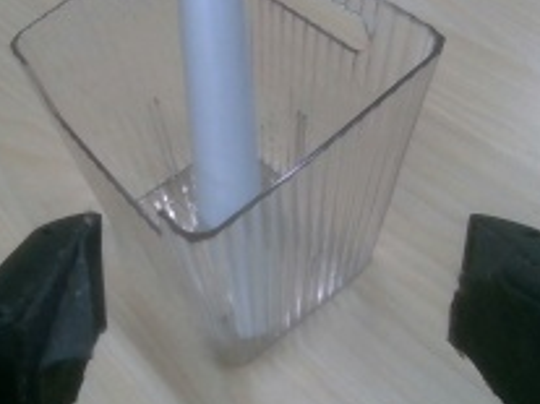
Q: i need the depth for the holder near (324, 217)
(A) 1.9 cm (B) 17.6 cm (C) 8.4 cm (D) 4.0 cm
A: B
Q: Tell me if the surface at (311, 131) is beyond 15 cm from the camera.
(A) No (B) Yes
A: B
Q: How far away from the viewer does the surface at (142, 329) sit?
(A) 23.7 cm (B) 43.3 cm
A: A
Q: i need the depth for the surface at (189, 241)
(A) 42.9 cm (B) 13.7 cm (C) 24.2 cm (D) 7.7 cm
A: B
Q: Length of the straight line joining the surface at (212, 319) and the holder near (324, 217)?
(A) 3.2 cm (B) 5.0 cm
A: B
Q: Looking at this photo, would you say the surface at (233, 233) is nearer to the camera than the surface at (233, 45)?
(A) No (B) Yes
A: B
